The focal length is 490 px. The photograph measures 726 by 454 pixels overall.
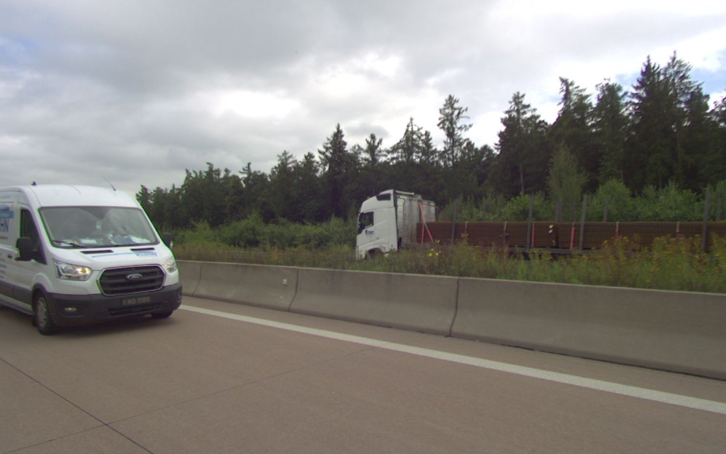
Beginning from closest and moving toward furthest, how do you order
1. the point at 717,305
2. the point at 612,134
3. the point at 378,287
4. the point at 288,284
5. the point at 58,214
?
the point at 717,305 < the point at 378,287 < the point at 288,284 < the point at 58,214 < the point at 612,134

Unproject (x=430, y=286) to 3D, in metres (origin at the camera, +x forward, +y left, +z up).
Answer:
(7.34, -1.02, -0.88)

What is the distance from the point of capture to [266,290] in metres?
9.81

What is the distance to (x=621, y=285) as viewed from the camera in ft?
20.3

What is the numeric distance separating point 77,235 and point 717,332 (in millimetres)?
12060

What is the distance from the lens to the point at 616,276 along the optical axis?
21.1ft

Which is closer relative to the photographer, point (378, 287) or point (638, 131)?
point (378, 287)

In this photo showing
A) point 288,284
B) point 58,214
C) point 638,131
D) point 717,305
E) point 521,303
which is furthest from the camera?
point 638,131

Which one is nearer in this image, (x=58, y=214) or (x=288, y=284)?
(x=288, y=284)

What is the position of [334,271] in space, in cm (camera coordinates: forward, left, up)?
(869, 50, -78)

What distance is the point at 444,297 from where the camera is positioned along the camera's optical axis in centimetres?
705

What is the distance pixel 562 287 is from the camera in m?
6.06

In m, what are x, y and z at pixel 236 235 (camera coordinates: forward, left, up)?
(78.13, 20.27, -1.25)

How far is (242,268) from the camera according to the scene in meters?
10.5

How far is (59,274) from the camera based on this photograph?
32.9 ft

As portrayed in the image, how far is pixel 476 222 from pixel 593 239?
4434mm

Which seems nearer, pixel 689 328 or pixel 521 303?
pixel 689 328

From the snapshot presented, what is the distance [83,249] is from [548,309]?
9.71 metres

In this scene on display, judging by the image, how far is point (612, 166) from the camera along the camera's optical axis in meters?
67.0

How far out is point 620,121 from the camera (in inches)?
2624

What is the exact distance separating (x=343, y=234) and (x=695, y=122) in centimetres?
4938

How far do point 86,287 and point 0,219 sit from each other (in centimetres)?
310

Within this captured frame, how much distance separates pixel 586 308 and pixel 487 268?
156 centimetres
